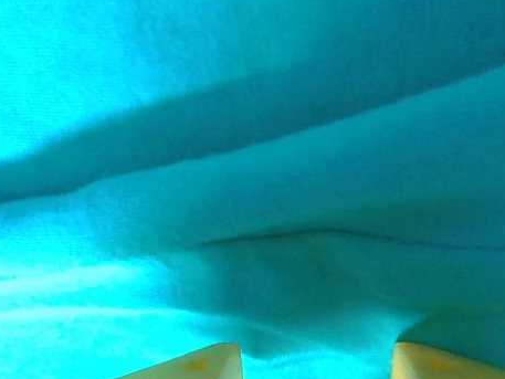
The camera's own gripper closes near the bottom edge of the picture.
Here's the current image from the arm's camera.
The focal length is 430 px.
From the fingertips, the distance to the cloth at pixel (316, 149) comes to 5 cm.
